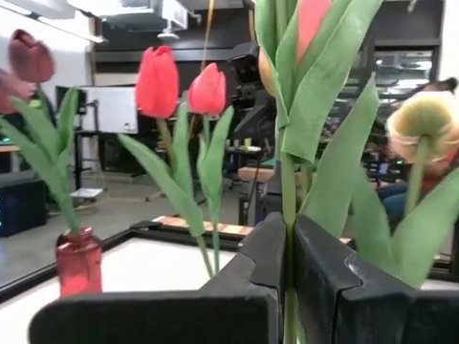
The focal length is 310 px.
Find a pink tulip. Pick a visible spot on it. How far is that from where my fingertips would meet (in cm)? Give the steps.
Where the fingertips would meet: pixel (288, 229), depth ≈ 11.0 cm
Pink tulip: pixel (208, 86), depth ≈ 31.2 cm
Forward = object depth - fingertip depth = 31.2 - 11.0 = 20.2 cm
Right of the fingertips ≈ -6.1 cm
Down from the fingertips ≈ -10.9 cm
Distance = sqrt(forward^2 + right^2 + down^2) = sqrt(20.2^2 + (-6.1)^2 + (-10.9)^2) = 23.7 cm
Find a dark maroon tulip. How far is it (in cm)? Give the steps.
Location: (30, 56)
Opposite edges: (18, 76), (40, 42)
Size in the image = sqrt((40 - 18)^2 + (76 - 42)^2) = 40 px
Physical size ≈ 3.9 cm
Distance from the camera = focal length * physical size / size in the image = 310 * 3.9 / 40 = 30.2 cm
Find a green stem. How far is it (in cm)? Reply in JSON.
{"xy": [423, 143], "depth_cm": 14.5}
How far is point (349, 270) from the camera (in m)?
0.07
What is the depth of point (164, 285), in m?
0.54
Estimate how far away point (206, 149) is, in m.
0.32
